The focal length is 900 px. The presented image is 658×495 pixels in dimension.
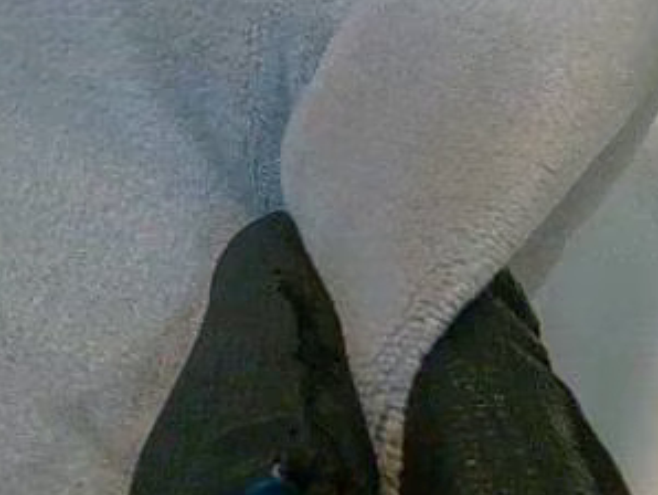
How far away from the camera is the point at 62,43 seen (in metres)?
0.106

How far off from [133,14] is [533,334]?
62mm

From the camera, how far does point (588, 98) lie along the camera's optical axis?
3.44 inches

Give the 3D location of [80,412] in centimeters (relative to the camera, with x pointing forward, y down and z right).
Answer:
(8.9, 1.6, -2.5)

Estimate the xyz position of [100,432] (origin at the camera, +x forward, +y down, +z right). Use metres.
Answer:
(0.089, 0.018, -0.023)

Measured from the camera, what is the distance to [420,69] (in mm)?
84

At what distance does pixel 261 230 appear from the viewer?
0.287 ft

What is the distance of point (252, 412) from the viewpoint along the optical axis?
65 millimetres

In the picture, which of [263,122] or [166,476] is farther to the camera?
[263,122]

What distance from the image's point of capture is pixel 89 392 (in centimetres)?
9.0

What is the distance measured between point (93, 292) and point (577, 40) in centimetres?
5.5

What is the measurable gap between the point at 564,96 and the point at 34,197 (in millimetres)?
58

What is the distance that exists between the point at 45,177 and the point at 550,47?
0.056 m

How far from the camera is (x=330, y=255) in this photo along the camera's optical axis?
7.9 centimetres

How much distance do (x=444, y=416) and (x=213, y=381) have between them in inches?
0.69

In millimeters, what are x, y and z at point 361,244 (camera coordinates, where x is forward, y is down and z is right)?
(77, 0, 2)

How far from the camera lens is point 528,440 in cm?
6.5

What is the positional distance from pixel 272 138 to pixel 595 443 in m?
0.049

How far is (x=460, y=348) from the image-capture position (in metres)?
0.070

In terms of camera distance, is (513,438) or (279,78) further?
(279,78)

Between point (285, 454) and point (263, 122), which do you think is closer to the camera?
point (285, 454)
